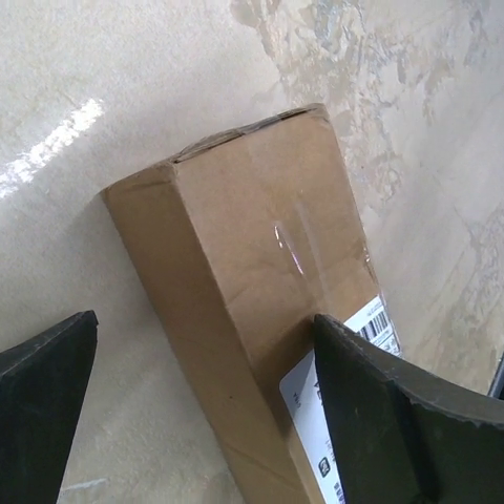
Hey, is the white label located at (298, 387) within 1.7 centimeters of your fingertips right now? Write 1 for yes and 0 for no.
0
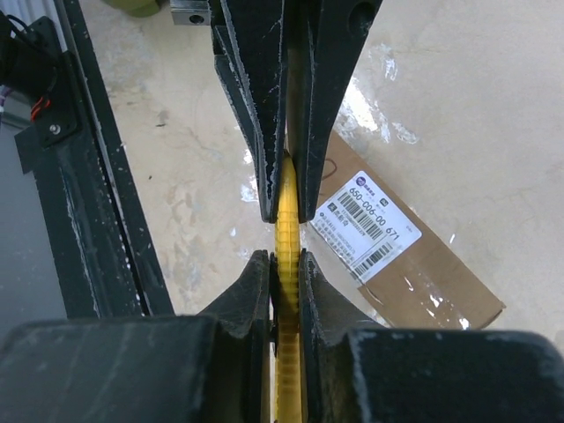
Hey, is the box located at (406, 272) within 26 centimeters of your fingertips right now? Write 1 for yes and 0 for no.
1
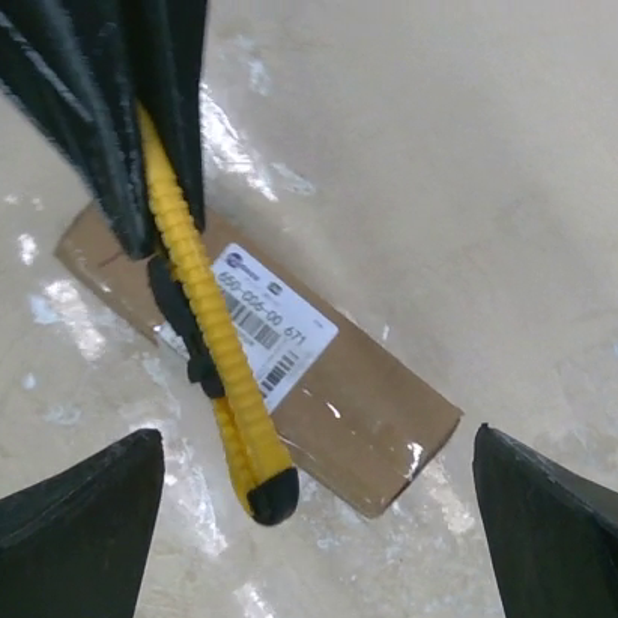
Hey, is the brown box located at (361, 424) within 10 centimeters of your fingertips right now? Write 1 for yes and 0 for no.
0
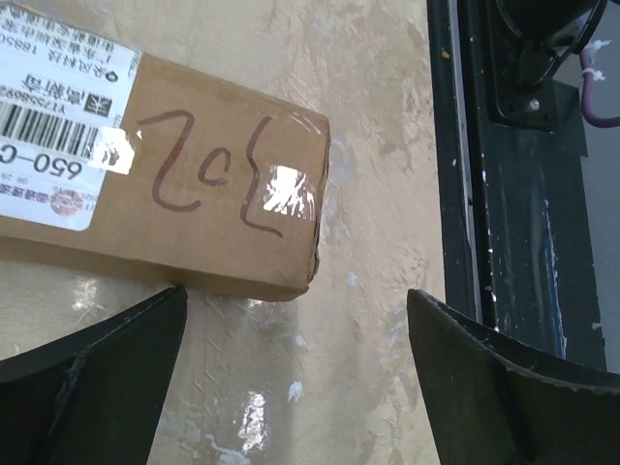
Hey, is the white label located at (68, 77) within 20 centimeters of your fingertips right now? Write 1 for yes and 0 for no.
1
